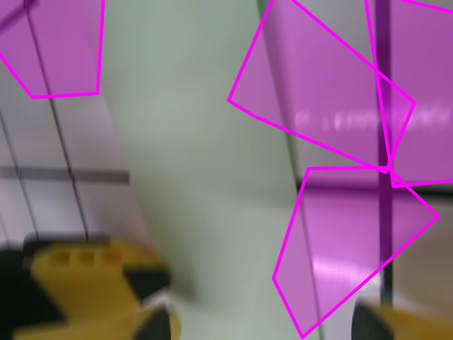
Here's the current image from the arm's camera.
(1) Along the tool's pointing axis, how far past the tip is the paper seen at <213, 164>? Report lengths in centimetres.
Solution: 5.6
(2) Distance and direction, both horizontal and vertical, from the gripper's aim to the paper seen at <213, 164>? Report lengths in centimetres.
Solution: 1.9 to the left, 2.7 up
